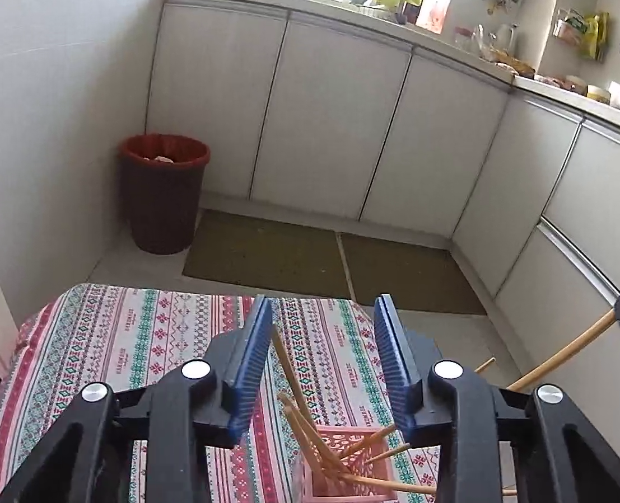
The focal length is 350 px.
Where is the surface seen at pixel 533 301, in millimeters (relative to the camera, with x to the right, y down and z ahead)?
(640, 158, 840)

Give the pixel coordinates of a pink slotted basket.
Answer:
[345,489]

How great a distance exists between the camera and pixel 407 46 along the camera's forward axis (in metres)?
0.91

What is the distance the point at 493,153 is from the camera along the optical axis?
109.9 centimetres

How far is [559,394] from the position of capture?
63mm

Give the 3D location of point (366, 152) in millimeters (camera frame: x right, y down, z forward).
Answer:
(190, -333, 1120)

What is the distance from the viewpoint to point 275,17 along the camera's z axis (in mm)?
850

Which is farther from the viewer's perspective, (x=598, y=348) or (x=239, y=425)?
(x=598, y=348)

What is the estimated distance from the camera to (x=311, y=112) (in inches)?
40.68

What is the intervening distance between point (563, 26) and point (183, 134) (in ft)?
5.34

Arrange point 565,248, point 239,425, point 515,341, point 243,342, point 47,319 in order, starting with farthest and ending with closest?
1. point 515,341
2. point 565,248
3. point 47,319
4. point 243,342
5. point 239,425

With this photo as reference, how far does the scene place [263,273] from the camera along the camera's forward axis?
1034 millimetres

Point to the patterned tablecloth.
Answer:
(148, 347)

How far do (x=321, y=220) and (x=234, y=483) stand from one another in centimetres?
105.2

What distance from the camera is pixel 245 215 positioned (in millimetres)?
1256

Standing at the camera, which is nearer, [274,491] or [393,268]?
[274,491]

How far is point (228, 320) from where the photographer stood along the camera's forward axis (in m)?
0.49

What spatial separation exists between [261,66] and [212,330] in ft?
2.69

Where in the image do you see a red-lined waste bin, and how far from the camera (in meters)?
(161, 191), 0.858 meters

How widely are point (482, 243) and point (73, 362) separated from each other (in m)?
1.22
